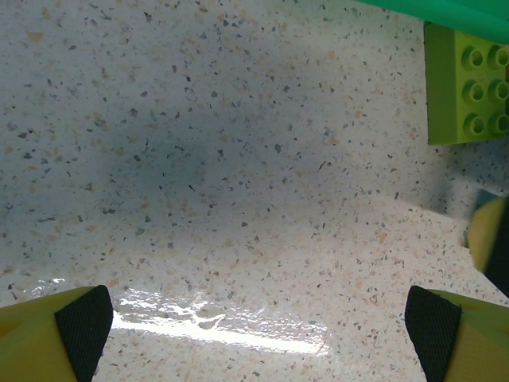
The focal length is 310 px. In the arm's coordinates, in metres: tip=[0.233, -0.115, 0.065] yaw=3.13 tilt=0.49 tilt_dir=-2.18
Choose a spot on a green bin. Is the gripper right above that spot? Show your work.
Green bin: pixel (461, 13)
Spot straight below the gripper: (225, 254)
Gap right in the image: about 0.098 m
Gap up in the image: about 0.107 m
Image right, in the arm's axes = (cos(yaw), sin(yaw)) = (cos(3.13), sin(3.13)) = (-1.000, 0.012)
Image up, in the arm's axes = (-sin(yaw), cos(yaw)) = (-0.012, -1.000)
Move = gap right * image right + gap up * image up = 0.098 * (-1.000, 0.012) + 0.107 * (-0.012, -1.000) = (-0.099, -0.106) m
Goal = tip + move = (0.233, -0.115) + (-0.099, -0.106) = (0.134, -0.221) m
Distance to move = sqrt((-0.099)^2 + (-0.106)^2) = 0.145 m
Lined up (within 0.02 m)? 0.145 >= 0.02, so no
